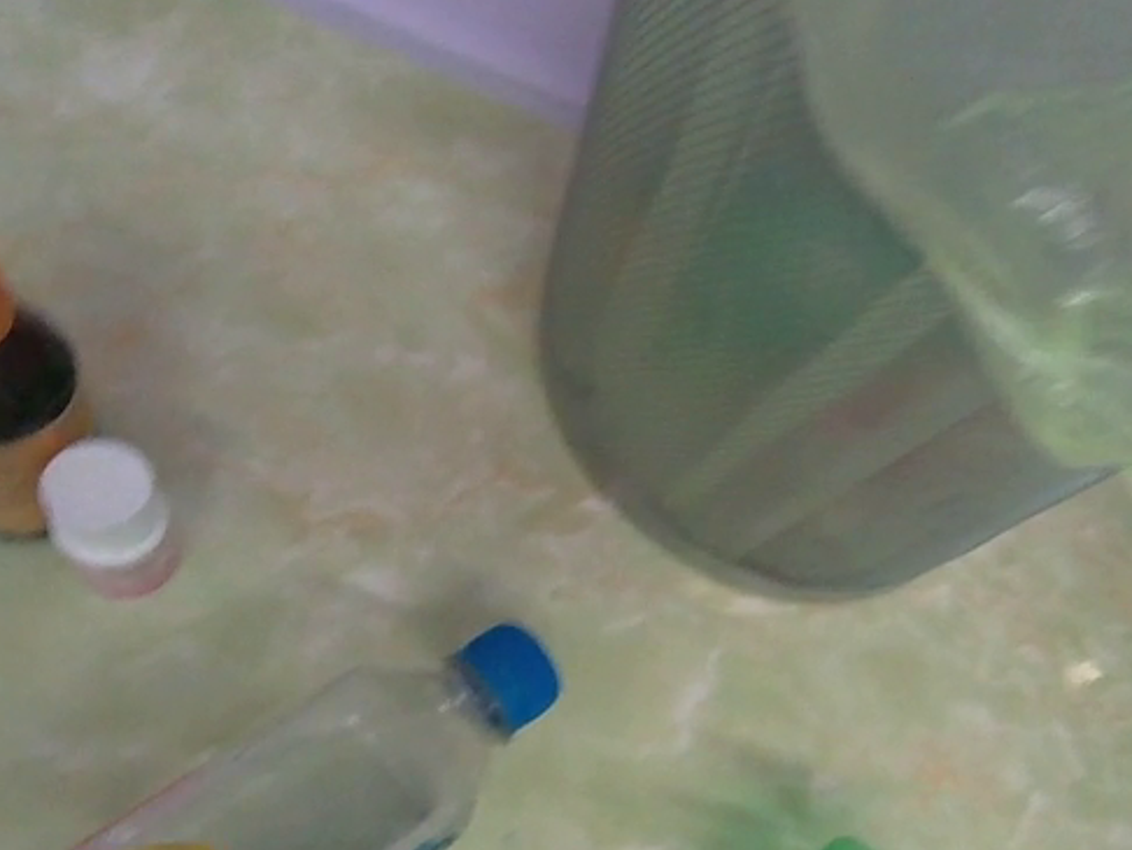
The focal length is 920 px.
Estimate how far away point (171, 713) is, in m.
0.265
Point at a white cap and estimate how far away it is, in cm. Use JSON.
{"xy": [103, 504], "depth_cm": 23.6}
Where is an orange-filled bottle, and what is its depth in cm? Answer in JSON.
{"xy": [5, 406], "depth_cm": 21.7}
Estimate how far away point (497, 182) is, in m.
0.393
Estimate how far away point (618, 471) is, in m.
0.329
